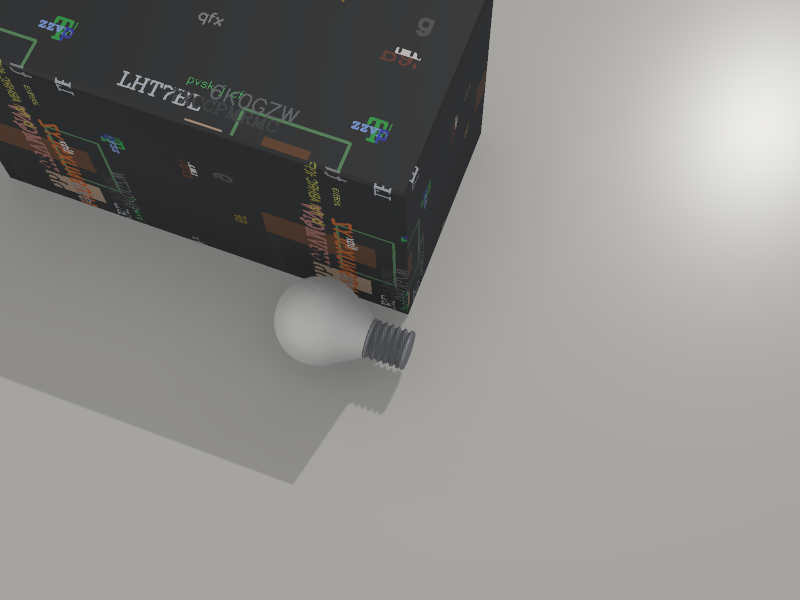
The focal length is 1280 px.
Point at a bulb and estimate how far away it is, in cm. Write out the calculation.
Pixel: (335, 326)
Edges: (343, 361), (346, 285)
Span in the image = sqrt((346 - 343)**2 + (361 - 285)**2) = 76 px
True span ~ 2.2 cm
Distance from the camera = focal length * true span / span in the image = 1280 * 2.2 / 76 = 37.1 cm
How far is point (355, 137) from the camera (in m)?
0.31
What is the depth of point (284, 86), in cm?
31.9
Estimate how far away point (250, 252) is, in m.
0.38
